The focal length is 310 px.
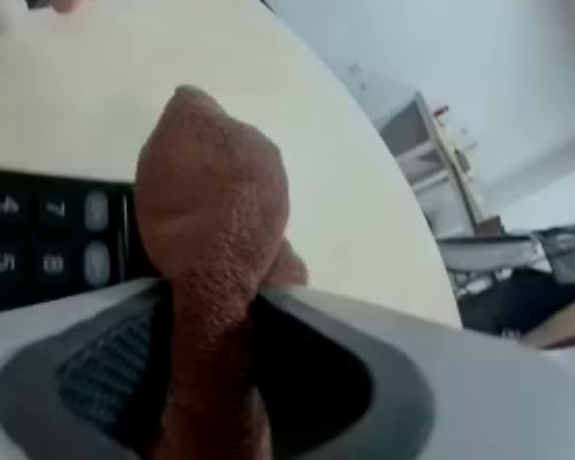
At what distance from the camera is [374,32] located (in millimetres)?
2517

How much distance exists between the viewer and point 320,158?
0.38 metres

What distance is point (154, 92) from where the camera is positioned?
190 mm

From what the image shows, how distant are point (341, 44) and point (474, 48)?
1255mm

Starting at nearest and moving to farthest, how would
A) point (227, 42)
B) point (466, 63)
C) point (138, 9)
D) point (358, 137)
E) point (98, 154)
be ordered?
point (98, 154) < point (138, 9) < point (227, 42) < point (358, 137) < point (466, 63)

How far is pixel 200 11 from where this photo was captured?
26.8cm

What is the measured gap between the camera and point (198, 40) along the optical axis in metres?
0.25

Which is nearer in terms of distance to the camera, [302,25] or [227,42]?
[227,42]

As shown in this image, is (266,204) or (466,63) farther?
(466,63)

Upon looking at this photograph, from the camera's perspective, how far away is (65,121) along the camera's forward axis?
0.431 ft

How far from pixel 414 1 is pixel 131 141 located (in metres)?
3.08

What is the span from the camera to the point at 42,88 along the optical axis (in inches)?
4.79

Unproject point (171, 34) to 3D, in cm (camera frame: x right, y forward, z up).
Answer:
(-9.8, 22.1, 16.7)

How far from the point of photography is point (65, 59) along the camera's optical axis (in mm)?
135

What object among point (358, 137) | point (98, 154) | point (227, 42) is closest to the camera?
point (98, 154)

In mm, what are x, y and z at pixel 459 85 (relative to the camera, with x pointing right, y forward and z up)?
(1716, 2711, 1253)

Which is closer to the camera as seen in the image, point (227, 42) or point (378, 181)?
point (227, 42)

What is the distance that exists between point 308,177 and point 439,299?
15.24 inches

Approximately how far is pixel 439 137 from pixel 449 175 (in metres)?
0.32

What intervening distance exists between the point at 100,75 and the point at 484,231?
206.9cm

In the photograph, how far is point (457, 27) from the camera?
2339mm

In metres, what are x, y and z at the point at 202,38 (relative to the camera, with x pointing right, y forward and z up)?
(-0.079, 0.256, 0.184)

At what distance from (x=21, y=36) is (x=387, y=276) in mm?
448
